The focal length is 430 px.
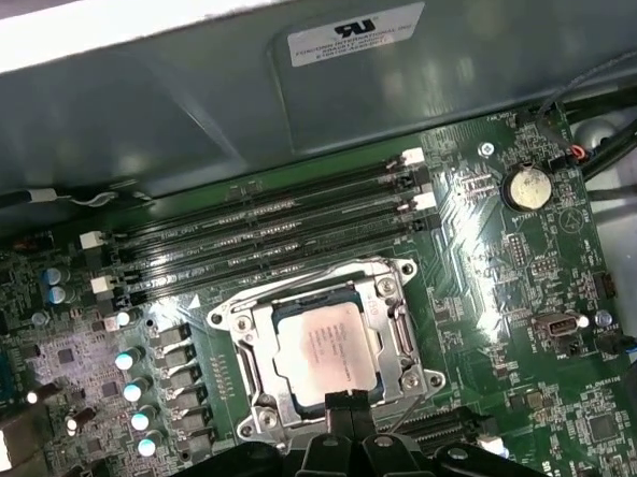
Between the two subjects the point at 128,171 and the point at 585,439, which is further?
the point at 585,439

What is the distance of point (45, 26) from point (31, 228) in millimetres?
174

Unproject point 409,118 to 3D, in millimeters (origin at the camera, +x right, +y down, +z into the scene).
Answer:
(40, -52, 187)

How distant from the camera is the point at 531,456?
8.04 inches

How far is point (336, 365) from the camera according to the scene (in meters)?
0.196

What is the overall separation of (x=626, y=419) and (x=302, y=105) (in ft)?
0.708

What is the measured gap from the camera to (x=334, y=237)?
0.204 m

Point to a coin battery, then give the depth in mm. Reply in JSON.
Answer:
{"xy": [527, 186], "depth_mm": 201}

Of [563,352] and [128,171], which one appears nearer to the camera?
[128,171]

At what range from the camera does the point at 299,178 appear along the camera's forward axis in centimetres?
20.4

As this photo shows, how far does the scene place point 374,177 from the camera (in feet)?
0.666

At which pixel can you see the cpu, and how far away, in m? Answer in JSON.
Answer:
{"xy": [315, 345], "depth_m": 0.196}

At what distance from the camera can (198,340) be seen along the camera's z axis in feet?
0.668

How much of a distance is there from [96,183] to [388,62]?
0.121 metres

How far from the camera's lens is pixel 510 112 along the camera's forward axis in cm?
20.8

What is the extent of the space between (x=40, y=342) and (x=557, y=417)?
254mm

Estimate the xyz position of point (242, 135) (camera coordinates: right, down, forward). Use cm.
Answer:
(-2.7, -3.6, 15.1)

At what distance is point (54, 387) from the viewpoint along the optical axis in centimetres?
20.2

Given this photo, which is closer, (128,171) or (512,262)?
(128,171)
